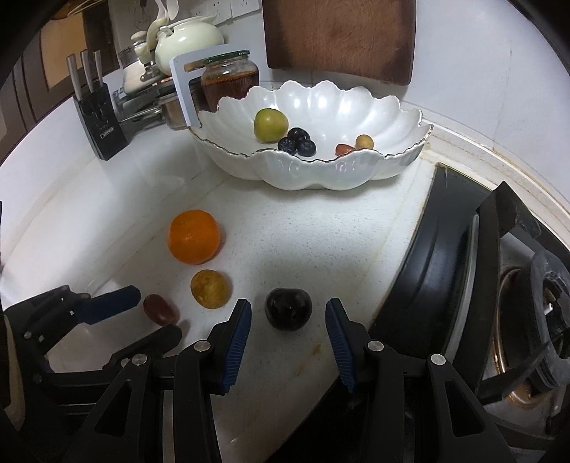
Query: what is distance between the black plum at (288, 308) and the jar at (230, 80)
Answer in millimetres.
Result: 344 millimetres
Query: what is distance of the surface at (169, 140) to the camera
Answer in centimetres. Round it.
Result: 38 centimetres
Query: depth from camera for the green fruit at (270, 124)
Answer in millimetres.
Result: 247 millimetres
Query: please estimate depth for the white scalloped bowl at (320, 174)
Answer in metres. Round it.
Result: 0.16 metres
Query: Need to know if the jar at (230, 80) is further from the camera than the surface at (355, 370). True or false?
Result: true
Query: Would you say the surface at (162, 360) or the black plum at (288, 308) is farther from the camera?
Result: the black plum at (288, 308)
